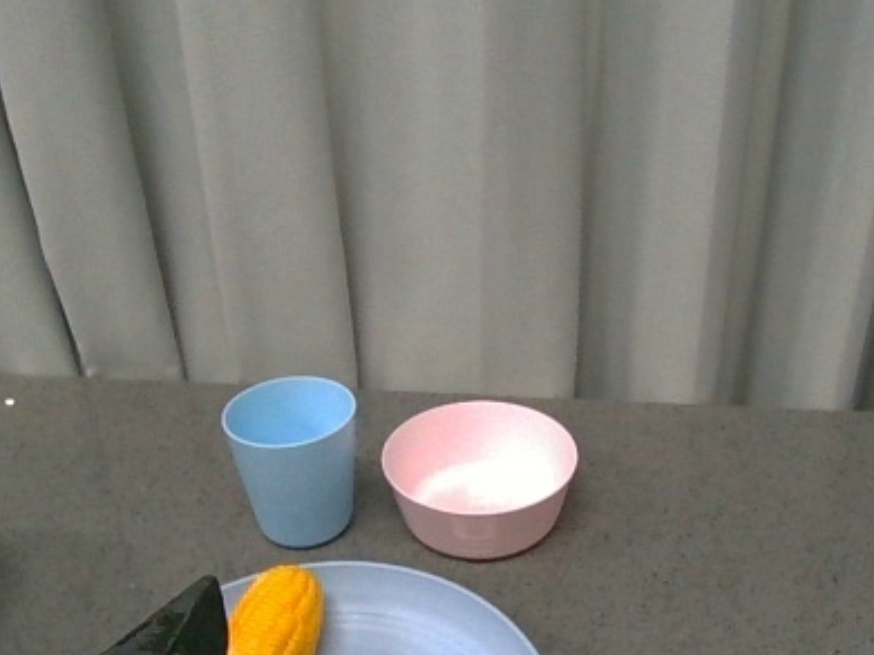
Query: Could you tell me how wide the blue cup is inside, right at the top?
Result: About 6.9 centimeters
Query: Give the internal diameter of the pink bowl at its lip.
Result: About 11.2 centimeters
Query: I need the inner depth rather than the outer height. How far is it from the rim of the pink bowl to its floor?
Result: About 4.3 centimeters
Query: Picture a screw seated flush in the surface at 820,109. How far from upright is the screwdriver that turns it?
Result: About 88 deg
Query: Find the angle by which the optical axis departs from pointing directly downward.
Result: About 64 deg
